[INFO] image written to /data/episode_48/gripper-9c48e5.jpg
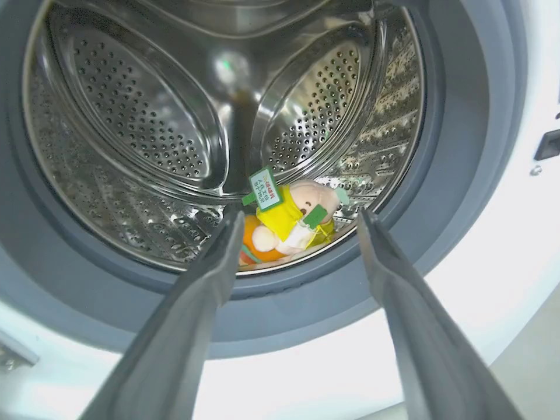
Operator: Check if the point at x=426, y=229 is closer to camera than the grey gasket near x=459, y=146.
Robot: No
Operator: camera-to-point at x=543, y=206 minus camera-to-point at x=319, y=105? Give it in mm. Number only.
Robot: -285
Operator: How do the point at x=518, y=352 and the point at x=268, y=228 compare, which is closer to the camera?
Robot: point at x=268, y=228
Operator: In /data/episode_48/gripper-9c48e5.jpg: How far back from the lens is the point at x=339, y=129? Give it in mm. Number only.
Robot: 502
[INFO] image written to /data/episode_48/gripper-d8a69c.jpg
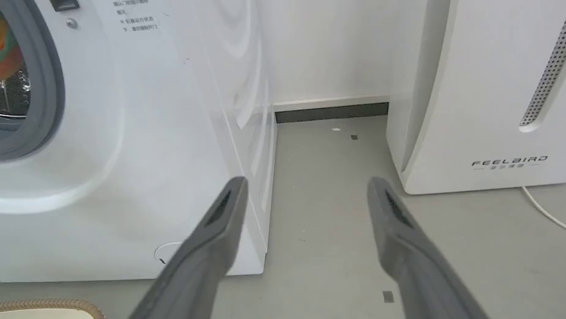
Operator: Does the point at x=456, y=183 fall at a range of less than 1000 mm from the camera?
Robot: Yes
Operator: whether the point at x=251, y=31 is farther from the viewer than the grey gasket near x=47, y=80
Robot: Yes
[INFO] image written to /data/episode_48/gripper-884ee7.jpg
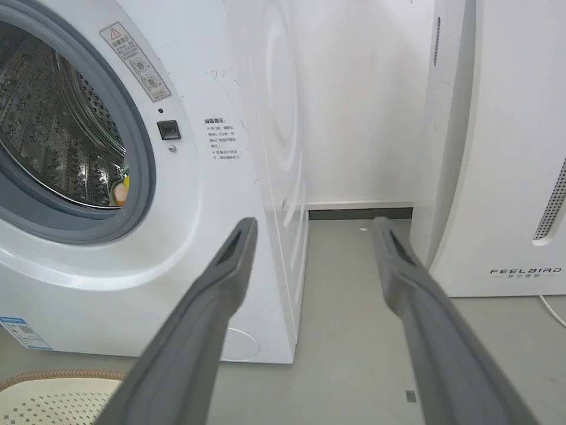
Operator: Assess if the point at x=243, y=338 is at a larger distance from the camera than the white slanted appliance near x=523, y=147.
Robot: Yes
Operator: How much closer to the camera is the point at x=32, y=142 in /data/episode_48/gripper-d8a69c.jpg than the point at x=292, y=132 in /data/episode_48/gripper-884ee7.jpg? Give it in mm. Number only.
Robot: 265
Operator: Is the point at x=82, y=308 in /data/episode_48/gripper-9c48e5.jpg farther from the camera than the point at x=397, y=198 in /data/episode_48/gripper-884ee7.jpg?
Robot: No
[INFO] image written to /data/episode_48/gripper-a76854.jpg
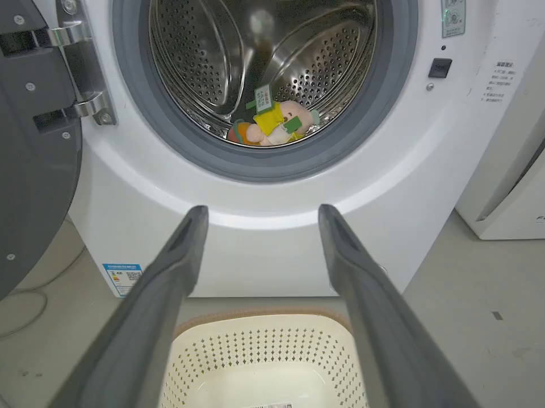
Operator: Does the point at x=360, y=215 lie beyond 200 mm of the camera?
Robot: Yes
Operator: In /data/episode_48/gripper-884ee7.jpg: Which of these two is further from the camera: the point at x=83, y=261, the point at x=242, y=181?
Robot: point at x=83, y=261
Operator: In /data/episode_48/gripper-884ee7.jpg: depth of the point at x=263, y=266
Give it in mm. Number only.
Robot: 421
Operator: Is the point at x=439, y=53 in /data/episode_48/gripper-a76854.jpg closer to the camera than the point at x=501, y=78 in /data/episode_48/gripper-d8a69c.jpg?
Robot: Yes
